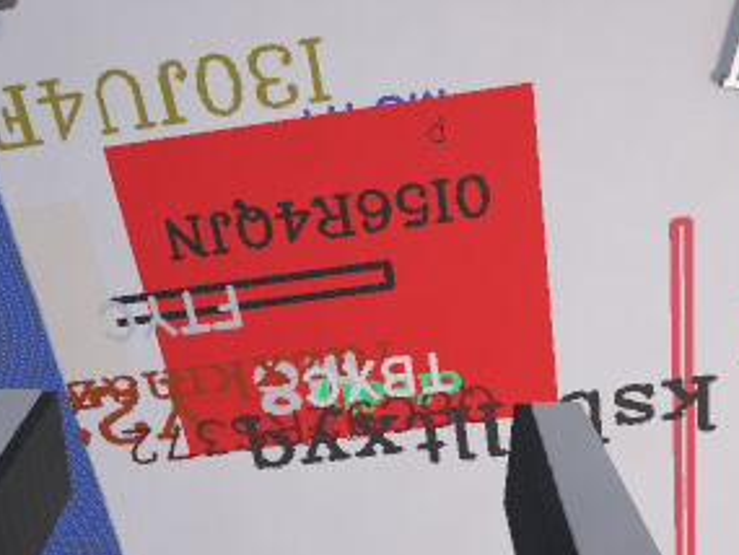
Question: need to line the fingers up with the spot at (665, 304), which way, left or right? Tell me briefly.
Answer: Looks like right.

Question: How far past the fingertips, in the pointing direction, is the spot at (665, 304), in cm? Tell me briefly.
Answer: About 11.2 cm.

